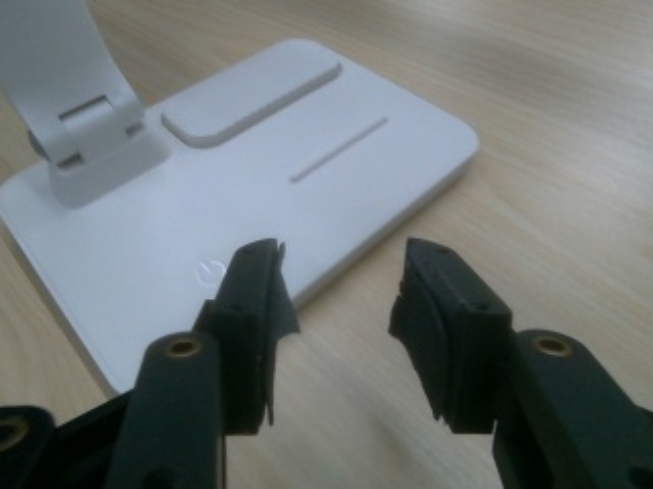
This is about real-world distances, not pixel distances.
What is the Euclidean distance between the spot at pixel (496,139) and the spot at pixel (231,64)? I'd say 6.1 in.
What is the Euclidean distance between the spot at pixel (29,102) and the spot at pixel (172,210)? I'd say 2.3 in.
What is the Euclidean distance between the spot at pixel (635,424) and the spot at pixel (86,426)? I'd say 2.7 in.
Relative to the camera, is the spot at pixel (231,64) nearer than the spot at pixel (172,210)? No.
depth from camera for the spot at pixel (258,176) It's 6.8 in away.
is the spot at pixel (635,424) further away than 1 in from cam Yes.
closest to cam between the spot at pixel (496,139) and the spot at pixel (29,102)? The spot at pixel (29,102) is nearer the lens.
Depth estimate for the spot at pixel (86,426), please. 2.3 in.
